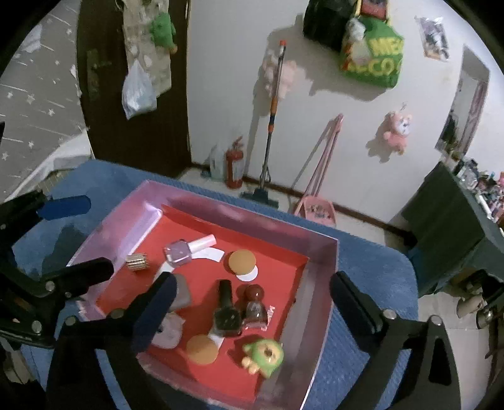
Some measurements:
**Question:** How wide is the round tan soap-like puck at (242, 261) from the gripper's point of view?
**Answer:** Approximately 38 mm.

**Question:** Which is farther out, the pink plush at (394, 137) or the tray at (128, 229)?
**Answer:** The pink plush.

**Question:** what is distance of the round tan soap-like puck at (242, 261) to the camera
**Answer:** Approximately 263 mm.

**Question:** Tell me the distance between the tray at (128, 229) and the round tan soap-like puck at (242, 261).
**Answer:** Approximately 199 mm.

